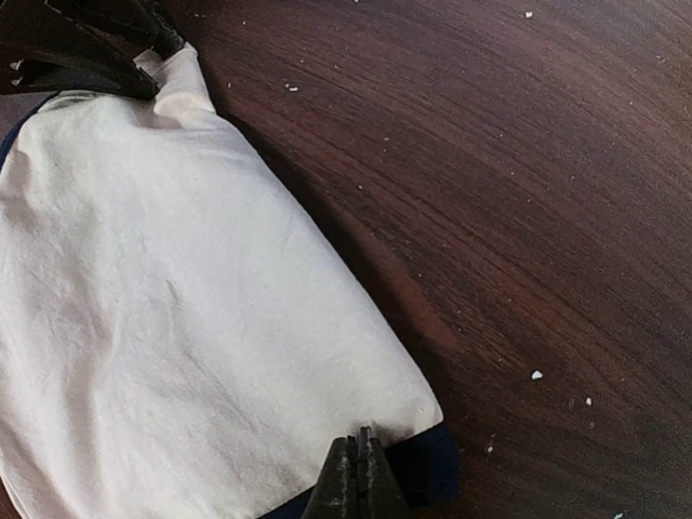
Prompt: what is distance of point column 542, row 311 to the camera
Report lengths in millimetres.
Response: Roughly 101 mm.

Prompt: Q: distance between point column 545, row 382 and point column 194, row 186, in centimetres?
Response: Somewhere around 12.5 cm.

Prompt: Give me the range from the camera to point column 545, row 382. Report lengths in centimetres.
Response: It's roughly 9.6 cm from the lens.

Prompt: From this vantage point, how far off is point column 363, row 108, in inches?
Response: It's about 4.9 in away.

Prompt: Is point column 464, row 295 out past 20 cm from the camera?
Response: No.

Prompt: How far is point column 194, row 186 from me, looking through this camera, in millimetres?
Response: It's about 108 mm away.

